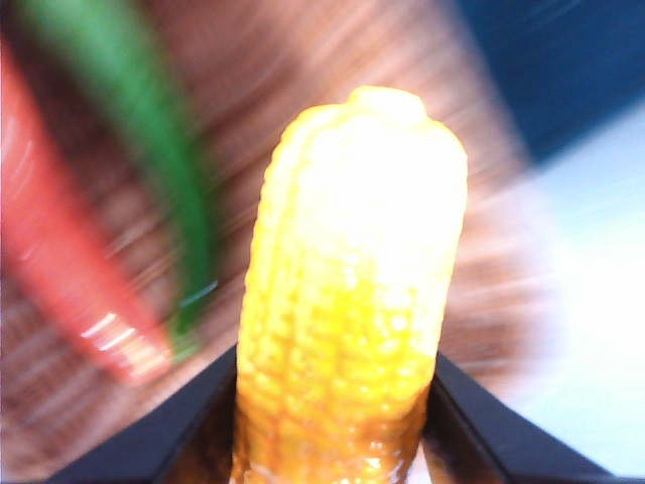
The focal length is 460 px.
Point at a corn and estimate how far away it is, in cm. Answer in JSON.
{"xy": [364, 201], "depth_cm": 8.1}
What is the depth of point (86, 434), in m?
0.207
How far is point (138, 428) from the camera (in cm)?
8.0
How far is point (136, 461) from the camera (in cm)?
7.1
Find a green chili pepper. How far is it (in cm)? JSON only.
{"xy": [102, 37], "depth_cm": 16.8}
